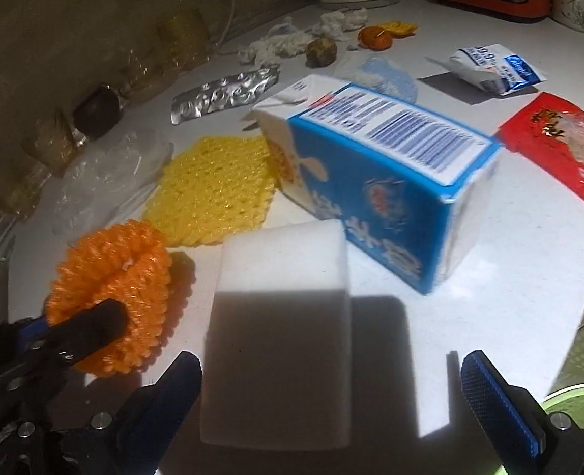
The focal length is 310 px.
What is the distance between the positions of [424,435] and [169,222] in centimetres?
18.5

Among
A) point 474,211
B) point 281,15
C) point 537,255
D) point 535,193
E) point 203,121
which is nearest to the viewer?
point 474,211

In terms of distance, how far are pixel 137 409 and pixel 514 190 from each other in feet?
0.67

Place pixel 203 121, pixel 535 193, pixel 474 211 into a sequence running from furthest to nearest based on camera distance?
pixel 203 121 > pixel 535 193 > pixel 474 211

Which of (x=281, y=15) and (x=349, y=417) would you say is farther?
(x=281, y=15)

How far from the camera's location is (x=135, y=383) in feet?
0.48

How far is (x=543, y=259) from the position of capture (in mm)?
121

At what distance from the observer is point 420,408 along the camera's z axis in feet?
0.34

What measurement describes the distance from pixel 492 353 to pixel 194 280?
158mm

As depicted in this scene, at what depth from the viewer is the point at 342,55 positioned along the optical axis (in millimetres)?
306

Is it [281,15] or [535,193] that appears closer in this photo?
[535,193]

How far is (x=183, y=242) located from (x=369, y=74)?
0.519 ft

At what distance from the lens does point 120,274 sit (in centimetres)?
12.5

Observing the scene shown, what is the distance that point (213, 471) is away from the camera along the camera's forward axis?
0.362 feet

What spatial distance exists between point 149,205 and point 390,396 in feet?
0.63

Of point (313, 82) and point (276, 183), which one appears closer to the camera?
point (313, 82)

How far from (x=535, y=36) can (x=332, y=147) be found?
0.45m

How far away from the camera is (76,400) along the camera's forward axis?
15.1 centimetres

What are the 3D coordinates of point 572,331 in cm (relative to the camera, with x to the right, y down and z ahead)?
(12.8, 4.1, 9.6)

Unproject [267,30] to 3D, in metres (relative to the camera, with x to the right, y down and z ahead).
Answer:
(-0.052, -0.355, 0.453)

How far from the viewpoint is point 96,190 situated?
0.726ft

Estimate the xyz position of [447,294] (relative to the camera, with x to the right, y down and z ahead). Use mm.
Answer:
(70, 25, 128)

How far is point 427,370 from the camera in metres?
0.11
